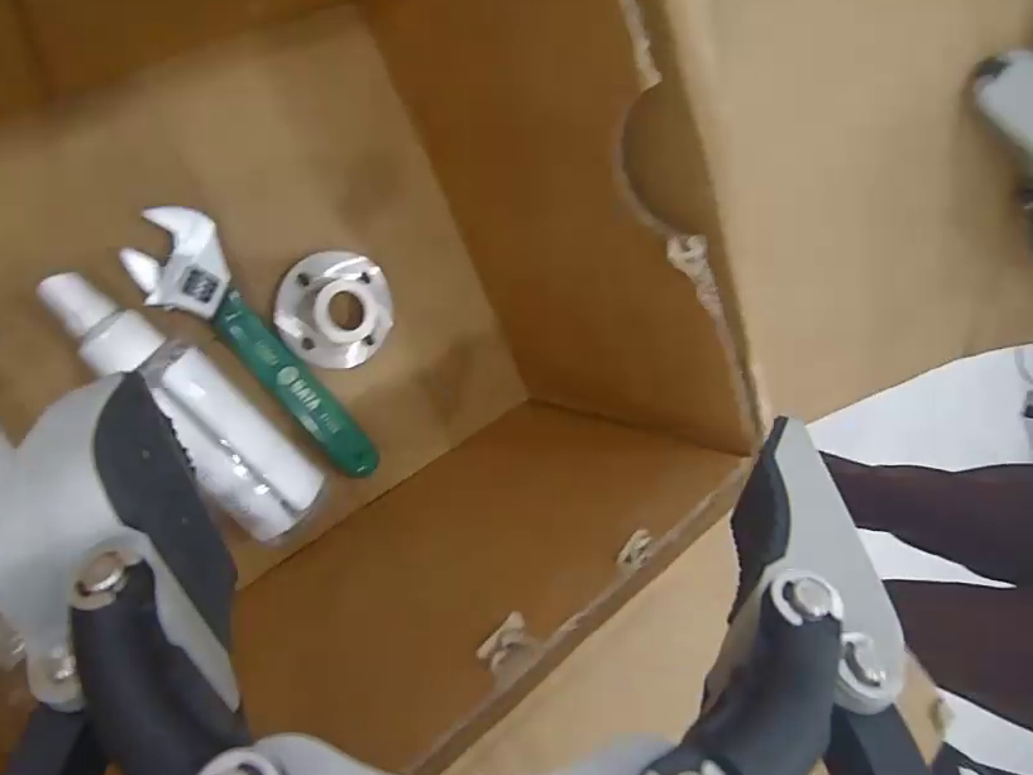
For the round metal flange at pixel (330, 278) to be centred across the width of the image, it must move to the right.
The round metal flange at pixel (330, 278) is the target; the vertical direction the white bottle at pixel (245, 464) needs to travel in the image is up.
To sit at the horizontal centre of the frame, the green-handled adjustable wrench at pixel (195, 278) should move right.
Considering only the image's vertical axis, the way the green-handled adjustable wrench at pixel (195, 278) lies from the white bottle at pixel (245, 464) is up.
